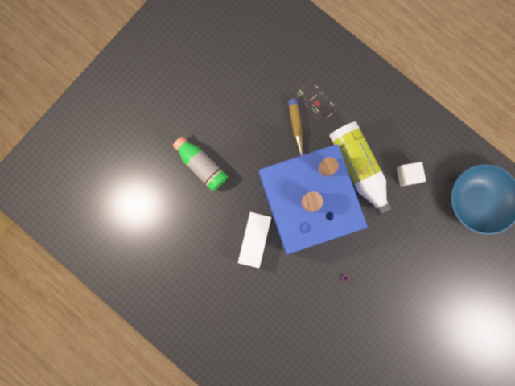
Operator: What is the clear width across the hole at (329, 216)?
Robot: 17 mm
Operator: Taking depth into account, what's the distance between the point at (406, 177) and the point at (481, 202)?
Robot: 179 mm
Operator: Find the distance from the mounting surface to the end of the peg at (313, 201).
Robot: 33 mm
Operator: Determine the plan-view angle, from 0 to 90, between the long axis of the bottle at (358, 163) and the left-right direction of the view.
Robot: 64°
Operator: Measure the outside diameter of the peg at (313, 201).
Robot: 38 mm
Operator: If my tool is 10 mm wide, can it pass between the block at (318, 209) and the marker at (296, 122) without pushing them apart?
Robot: no
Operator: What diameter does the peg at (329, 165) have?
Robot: 32 mm
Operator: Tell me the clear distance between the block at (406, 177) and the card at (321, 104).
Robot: 179 mm
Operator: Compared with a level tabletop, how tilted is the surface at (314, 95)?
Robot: 0°
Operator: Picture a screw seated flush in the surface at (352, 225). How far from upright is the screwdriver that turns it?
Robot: 0°
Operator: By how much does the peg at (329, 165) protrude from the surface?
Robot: 38 mm
